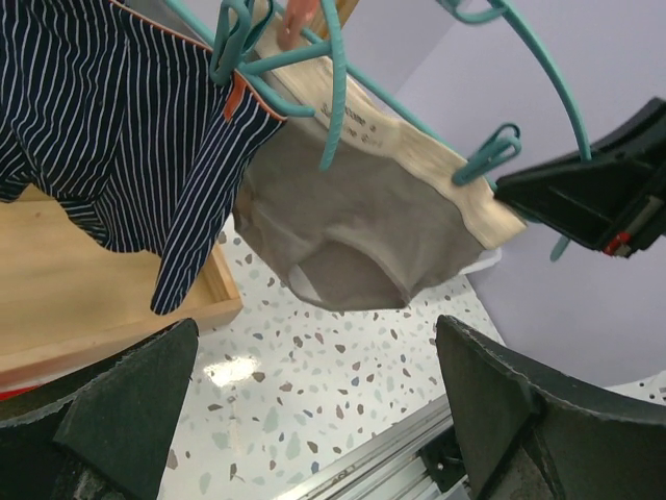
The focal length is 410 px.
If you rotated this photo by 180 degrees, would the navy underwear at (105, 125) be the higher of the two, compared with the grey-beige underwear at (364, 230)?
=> No.
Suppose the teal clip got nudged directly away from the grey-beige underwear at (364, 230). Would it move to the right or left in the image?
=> Right.
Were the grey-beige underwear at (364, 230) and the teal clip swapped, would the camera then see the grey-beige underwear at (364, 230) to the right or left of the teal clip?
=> Right.
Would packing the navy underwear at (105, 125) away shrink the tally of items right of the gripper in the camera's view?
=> No.
